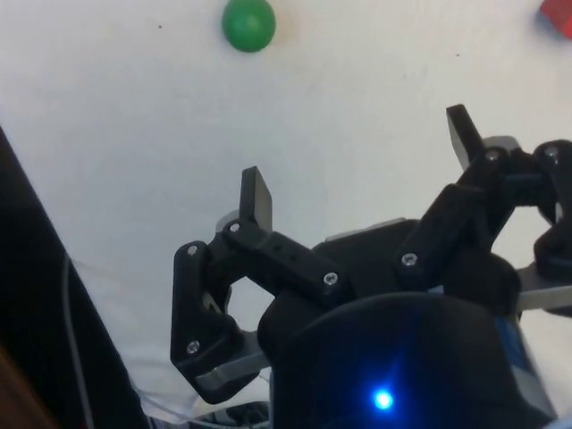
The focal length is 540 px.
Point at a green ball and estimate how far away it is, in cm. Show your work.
Position in the image: (248, 20)
Opposite edges: (222, 26), (275, 26)
Apparent span = 275 − 222 = 53 px
True span ≈ 4.2 cm
Distance from the camera = focal length × true span ÷ apparent span = 540 × 4.2 ÷ 53 = 42.8 cm
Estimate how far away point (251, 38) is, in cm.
43.0
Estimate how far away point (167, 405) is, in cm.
85.1
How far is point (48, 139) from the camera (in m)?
0.546
